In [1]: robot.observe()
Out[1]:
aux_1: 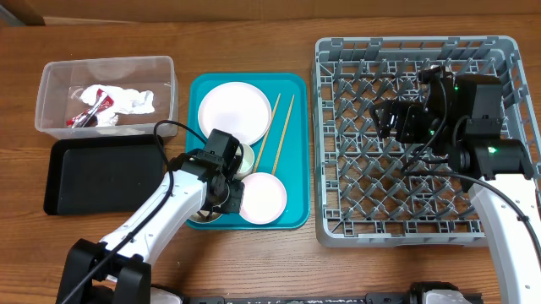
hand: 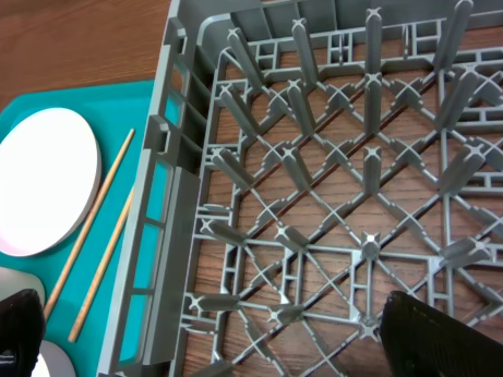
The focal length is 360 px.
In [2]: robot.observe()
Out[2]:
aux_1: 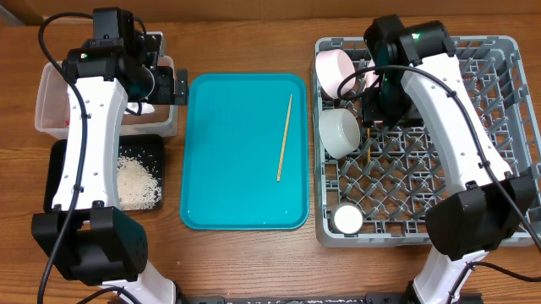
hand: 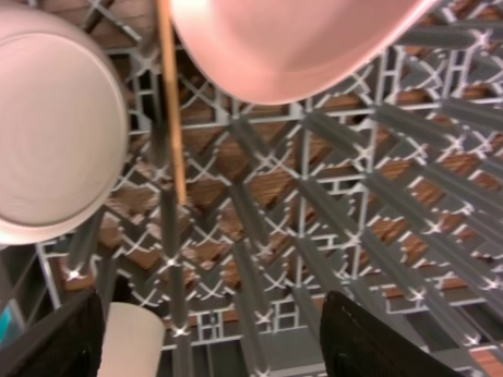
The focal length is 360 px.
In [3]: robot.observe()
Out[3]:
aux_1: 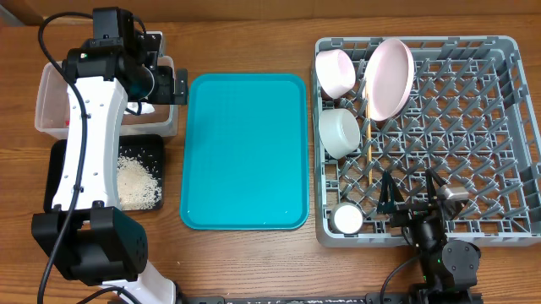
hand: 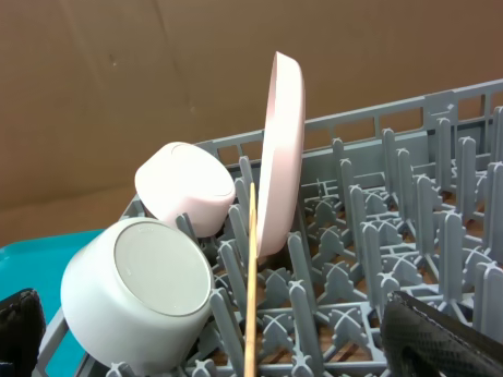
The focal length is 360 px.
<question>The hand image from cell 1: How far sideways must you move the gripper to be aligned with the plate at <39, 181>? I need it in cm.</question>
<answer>22.1 to the left</answer>
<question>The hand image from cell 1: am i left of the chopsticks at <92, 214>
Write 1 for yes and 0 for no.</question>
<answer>0</answer>
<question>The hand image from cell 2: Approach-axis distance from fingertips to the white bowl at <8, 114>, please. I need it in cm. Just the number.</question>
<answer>6.0</answer>
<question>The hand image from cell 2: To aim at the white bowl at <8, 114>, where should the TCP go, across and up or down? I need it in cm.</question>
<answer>7.7 to the left, then 3.8 up</answer>
